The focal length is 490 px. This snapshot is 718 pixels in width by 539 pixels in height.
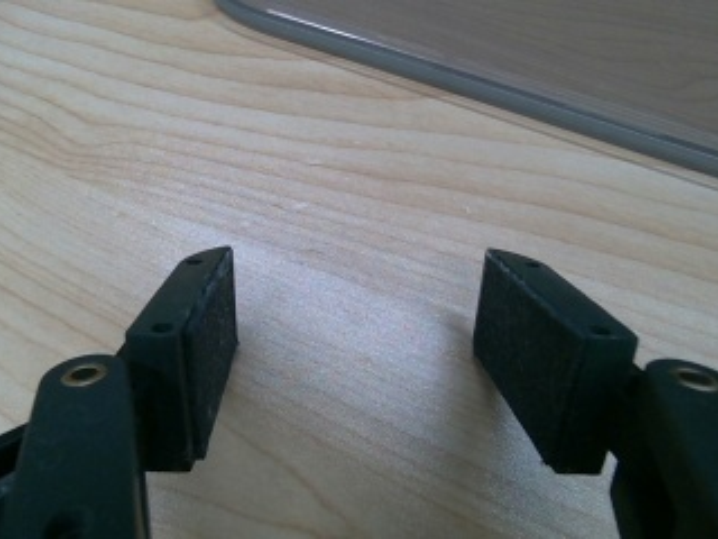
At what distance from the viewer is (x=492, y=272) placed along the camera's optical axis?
9.1cm

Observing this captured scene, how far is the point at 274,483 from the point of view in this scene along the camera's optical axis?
0.092 m

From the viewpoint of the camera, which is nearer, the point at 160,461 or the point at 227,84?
the point at 160,461

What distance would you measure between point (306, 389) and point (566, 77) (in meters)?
0.123

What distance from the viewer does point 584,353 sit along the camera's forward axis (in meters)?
0.069

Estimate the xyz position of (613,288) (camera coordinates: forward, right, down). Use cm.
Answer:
(11.9, 5.9, 0.4)

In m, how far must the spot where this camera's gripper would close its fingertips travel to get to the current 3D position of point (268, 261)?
0.023

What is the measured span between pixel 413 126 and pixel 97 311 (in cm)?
9.6

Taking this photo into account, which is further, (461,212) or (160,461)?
(461,212)

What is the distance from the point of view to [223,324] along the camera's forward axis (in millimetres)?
81

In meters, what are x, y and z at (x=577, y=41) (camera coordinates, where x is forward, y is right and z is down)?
(0.162, 0.070, -0.073)

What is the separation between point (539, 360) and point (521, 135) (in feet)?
0.278

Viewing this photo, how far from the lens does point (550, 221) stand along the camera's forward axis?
128 mm

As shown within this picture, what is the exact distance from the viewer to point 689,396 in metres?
0.065

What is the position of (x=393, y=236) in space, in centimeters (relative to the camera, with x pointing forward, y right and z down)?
(12.2, 0.8, -0.8)

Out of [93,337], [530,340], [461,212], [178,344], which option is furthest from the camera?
[461,212]

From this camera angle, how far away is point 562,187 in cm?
13.3

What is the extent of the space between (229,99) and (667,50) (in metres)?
0.139

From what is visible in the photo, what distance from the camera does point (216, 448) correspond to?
94 mm

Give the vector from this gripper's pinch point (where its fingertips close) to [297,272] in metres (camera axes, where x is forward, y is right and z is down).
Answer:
(0.002, -0.014, -0.006)

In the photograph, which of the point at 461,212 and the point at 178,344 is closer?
the point at 178,344

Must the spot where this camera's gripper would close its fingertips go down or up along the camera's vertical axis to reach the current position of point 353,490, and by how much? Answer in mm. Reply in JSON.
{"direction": "down", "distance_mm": 35}

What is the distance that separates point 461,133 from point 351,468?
0.095 meters

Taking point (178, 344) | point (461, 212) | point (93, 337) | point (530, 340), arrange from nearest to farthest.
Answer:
point (178, 344) → point (530, 340) → point (93, 337) → point (461, 212)

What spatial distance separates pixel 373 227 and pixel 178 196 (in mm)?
51

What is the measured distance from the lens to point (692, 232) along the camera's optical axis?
12.9 cm

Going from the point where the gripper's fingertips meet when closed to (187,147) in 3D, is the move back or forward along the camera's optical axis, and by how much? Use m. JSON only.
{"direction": "forward", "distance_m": 0.019}
